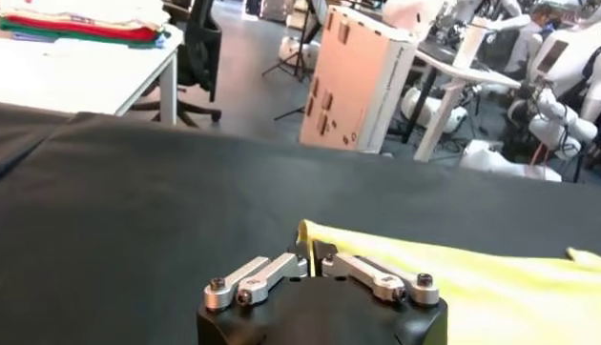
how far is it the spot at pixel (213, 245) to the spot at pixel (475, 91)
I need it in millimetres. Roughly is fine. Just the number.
2220
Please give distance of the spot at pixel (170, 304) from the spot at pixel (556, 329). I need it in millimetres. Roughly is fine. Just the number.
344
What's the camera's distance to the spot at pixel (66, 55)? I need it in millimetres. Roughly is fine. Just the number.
573
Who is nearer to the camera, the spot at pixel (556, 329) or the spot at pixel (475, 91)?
spot at pixel (556, 329)
